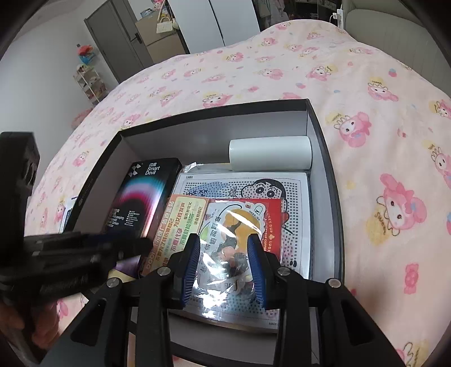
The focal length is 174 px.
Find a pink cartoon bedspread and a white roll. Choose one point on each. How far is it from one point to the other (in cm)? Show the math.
Pink cartoon bedspread: pixel (367, 141), depth ≈ 18.5 cm
White roll: pixel (271, 153), depth ≈ 19.5 cm
Difference in the image plane ≈ 16.2 cm
Depth difference = 19.5 - 18.5 = 1.0 cm
Total distance = √(difference in the image plane² + depth difference²) = √(16.2² + 1.0²) = 16.2 cm
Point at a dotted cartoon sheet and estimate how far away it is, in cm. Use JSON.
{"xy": [294, 192], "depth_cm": 17.9}
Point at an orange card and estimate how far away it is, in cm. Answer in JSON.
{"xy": [183, 219], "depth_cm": 19.9}
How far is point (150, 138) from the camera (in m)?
0.25
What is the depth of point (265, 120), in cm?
19.2
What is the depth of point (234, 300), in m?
0.14
